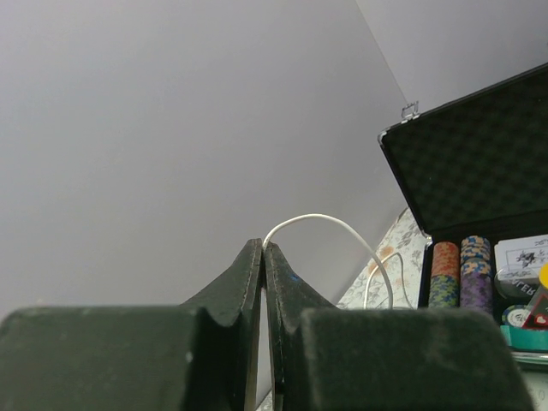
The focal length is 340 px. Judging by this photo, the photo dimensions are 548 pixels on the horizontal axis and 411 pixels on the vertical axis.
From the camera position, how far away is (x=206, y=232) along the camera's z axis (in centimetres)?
53.5

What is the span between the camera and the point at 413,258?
625 millimetres

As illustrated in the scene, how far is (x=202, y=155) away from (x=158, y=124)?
3.07 inches

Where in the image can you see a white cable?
(314,216)

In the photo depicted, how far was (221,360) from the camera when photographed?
0.043 m

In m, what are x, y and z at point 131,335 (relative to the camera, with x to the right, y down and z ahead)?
(-0.013, 0.012, 0.032)

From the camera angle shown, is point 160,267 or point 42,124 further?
point 160,267

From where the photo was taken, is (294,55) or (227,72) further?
(294,55)

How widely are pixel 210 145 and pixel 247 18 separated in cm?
22.0

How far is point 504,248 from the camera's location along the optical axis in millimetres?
488

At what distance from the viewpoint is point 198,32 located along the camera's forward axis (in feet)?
1.669

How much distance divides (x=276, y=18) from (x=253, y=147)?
22.5cm

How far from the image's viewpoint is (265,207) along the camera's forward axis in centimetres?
58.5

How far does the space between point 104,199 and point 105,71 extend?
0.176 m

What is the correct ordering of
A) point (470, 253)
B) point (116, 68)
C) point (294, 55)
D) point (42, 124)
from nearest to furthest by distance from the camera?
point (42, 124), point (116, 68), point (470, 253), point (294, 55)

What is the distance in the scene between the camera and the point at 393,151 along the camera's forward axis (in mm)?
543

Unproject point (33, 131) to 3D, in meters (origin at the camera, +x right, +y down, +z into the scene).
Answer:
(-0.296, -0.098, 0.420)

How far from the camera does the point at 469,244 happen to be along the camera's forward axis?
1.681 ft
